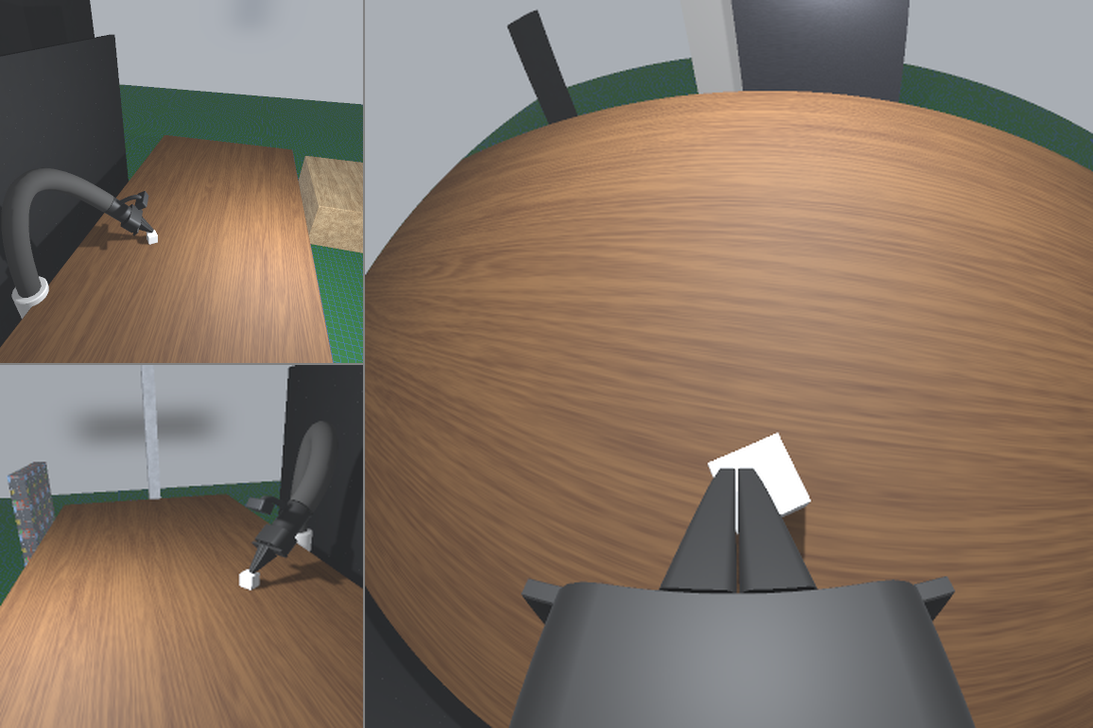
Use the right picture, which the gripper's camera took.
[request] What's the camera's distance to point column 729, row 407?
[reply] ~17.7 centimetres
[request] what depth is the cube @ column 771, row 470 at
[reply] ~12.8 centimetres
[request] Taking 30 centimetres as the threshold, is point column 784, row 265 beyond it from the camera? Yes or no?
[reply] no
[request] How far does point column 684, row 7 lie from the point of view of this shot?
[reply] ~130.9 centimetres
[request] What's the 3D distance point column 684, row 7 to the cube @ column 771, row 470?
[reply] ~264.8 centimetres
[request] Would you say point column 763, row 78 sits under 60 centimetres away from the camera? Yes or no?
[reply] no
